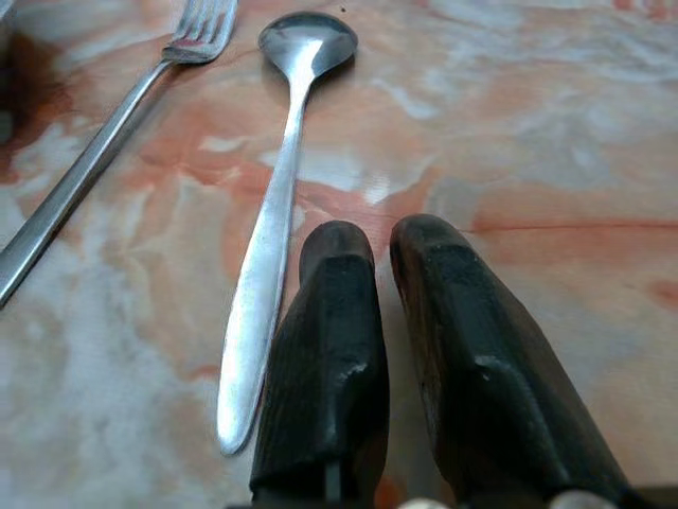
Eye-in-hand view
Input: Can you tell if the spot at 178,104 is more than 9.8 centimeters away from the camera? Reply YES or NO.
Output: YES.
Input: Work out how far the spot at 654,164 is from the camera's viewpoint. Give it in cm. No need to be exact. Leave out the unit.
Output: 15
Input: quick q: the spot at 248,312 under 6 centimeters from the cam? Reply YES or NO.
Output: NO.
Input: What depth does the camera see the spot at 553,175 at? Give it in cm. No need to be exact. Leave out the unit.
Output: 15
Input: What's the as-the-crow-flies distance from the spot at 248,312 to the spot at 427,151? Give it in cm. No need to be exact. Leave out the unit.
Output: 8
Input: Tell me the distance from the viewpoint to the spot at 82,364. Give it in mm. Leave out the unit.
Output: 104
